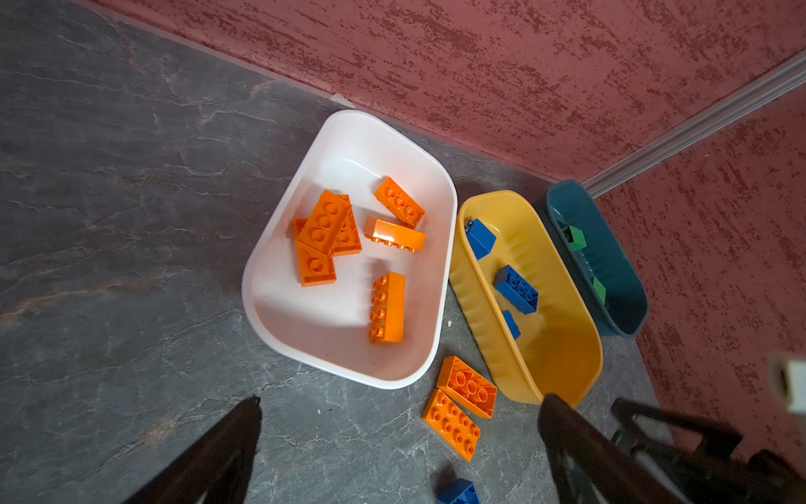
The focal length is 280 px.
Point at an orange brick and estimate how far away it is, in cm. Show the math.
Pixel: (390, 195)
Opposite edges: (381, 185), (419, 222)
Size in the image = √((419 − 381)² + (222 − 185)²) = 53 px
Physical size ≈ 6.4 cm
Distance = focal length × physical size / size in the image = 280 × 6.4 / 53 = 33.8 cm
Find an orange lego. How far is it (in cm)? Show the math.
Pixel: (460, 382)
Opposite edges: (441, 368), (494, 407)
Size in the image = √((494 − 441)² + (407 − 368)²) = 66 px
Physical size ≈ 7.2 cm
Distance = focal length × physical size / size in the image = 280 × 7.2 / 66 = 30.5 cm
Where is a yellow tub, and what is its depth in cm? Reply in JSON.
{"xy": [552, 361], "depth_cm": 39.4}
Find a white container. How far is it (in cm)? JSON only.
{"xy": [312, 322], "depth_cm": 26.3}
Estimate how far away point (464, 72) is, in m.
0.401
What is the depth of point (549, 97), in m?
0.453
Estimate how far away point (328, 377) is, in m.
0.257
